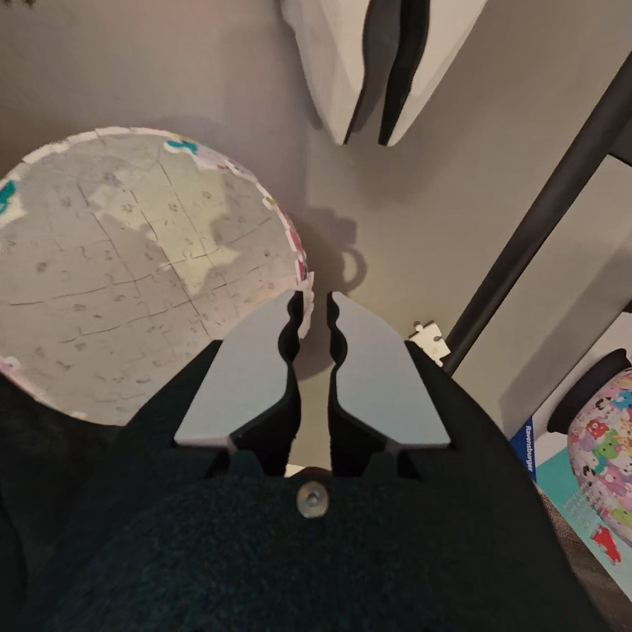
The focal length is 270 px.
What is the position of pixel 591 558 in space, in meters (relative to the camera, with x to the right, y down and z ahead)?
(1.372, 1.206, 1.319)

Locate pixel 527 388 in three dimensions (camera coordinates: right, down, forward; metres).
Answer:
(0.184, 0.063, 0.231)

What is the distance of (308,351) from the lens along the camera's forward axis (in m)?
0.222

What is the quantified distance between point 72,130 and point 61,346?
159 mm

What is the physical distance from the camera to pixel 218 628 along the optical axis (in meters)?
0.036

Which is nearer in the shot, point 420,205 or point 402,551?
point 402,551

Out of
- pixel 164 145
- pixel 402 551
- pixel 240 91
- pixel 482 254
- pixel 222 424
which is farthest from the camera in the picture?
pixel 482 254

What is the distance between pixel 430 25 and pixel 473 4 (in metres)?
0.015

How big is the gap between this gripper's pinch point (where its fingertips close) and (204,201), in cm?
8.3

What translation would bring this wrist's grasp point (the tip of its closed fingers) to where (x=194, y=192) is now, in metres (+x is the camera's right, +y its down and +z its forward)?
(-0.064, -0.056, -0.002)

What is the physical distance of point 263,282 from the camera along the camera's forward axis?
0.181 metres

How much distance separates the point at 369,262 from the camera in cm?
19.7

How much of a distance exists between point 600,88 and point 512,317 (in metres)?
0.147

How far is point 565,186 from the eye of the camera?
0.177m

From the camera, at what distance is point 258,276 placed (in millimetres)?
180

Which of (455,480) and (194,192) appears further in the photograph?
(194,192)

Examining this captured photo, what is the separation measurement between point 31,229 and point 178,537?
0.110 metres

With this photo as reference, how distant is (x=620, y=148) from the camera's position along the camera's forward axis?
6.63 inches

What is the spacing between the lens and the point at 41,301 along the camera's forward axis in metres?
0.096

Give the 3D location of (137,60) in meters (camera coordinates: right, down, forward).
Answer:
(-0.106, -0.152, 0.157)

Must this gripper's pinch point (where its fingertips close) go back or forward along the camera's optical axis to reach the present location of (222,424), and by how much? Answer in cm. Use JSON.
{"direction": "back", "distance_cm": 7.7}

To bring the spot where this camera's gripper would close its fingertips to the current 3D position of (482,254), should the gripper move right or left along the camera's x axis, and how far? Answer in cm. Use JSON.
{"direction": "right", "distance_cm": 12.2}

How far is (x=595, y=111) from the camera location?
0.162 m

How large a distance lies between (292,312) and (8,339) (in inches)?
3.68

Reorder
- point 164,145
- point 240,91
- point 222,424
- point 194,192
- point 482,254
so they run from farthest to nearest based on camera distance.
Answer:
point 482,254, point 240,91, point 194,192, point 164,145, point 222,424

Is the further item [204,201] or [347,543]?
[204,201]

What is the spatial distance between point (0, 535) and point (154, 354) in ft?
0.663
